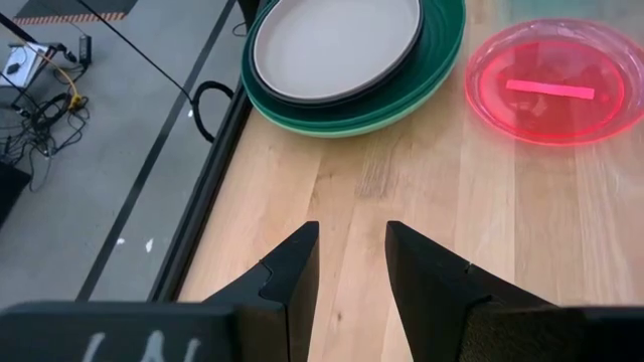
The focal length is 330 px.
Question: Is it more than 0.15 meters from the camera to the spot at column 362, row 244? Return a boolean.
Answer: True

Question: Is it more than 4 meters from the camera to the spot at column 50, row 78? Return a boolean.
Answer: False

Question: Is it more than 3 meters from the camera to the spot at column 183, row 27? Return a boolean.
Answer: False

